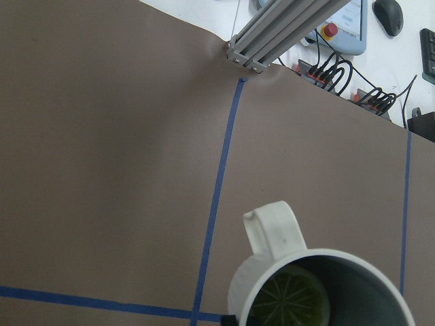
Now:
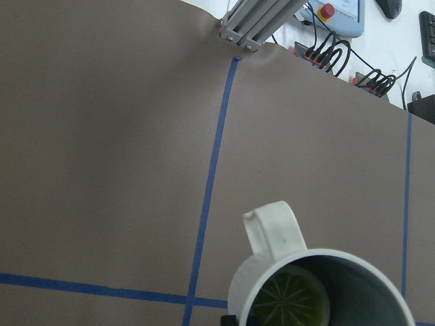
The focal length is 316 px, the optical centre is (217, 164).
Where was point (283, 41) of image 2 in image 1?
[287, 59]
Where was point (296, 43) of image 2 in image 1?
[299, 60]
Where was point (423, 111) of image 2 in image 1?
[423, 127]
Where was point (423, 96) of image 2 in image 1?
[422, 112]
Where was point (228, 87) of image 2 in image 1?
[234, 107]
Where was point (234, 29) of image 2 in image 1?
[241, 52]
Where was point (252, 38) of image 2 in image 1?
[258, 60]
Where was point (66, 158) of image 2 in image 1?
[79, 177]
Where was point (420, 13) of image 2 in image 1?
[421, 31]
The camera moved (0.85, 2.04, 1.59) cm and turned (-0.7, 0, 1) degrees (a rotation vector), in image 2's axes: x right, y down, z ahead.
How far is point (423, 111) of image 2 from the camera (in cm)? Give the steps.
In image 1: (423, 127)
Lens distortion: small
Corrected for the turn = (423, 127) rotated by (0.7, 0, -1) degrees = (423, 119)
Parallax in y = 119 - 111 = 8 px, too small to triangulate
Depth ≈ 77.3 cm
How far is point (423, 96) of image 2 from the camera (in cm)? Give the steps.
In image 1: (422, 112)
Lens distortion: small
Corrected for the turn = (422, 112) rotated by (0.7, 0, -1) degrees = (421, 104)
Parallax in y = 104 - 96 = 8 px, too small to triangulate
Depth ≈ 84.5 cm
